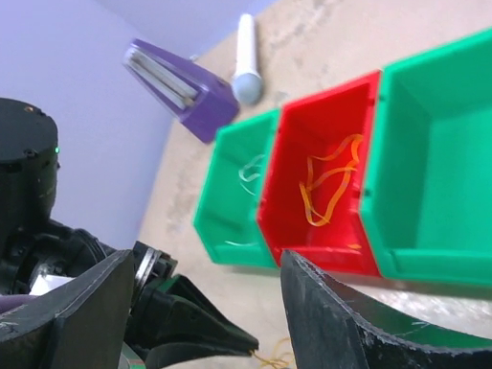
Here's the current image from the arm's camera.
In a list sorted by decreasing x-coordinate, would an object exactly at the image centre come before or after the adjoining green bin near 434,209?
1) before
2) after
2
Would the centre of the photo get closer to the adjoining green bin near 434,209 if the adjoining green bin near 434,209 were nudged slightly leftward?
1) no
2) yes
2
